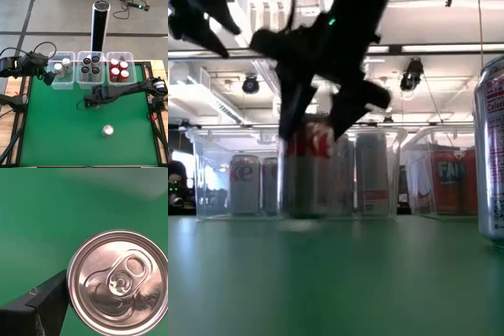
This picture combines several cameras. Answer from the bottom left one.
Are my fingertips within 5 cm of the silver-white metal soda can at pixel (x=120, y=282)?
yes
